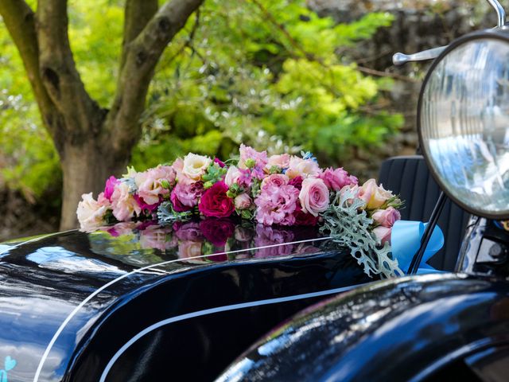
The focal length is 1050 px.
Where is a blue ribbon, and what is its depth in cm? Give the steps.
Pixel: (413, 243)
Edges: (392, 227), (440, 270)
Apparent size = √((440 − 392)² + (270 − 227)²) = 64 px
Real size ≈ 11.9 cm
Depth = focal length × real size / apparent size = 1050 × 11.9 / 64 = 195.2 cm
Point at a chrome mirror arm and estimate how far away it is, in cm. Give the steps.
Pixel: (417, 56)
Edges: (392, 61), (446, 47)
Apparent size = √((446 − 392)² + (61 − 47)²) = 56 px
Real size ≈ 9.8 cm
Depth = focal length × real size / apparent size = 1050 × 9.8 / 56 = 183.8 cm
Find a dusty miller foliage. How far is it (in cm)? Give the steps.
Pixel: (358, 235)
Edges: (331, 196), (390, 276)
Apparent size = √((390 − 331)² + (276 − 196)²) = 99 px
Real size ≈ 18.8 cm
Depth = focal length × real size / apparent size = 1050 × 18.8 / 99 = 199.4 cm
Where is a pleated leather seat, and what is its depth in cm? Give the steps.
Pixel: (424, 203)
Edges: (394, 157), (457, 253)
Apparent size = √((457 − 394)² + (253 − 157)²) = 115 px
Real size ≈ 33.1 cm
Depth = focal length × real size / apparent size = 1050 × 33.1 / 115 = 302.2 cm
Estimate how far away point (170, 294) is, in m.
1.755
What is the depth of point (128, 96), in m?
3.741
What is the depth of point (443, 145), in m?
1.550
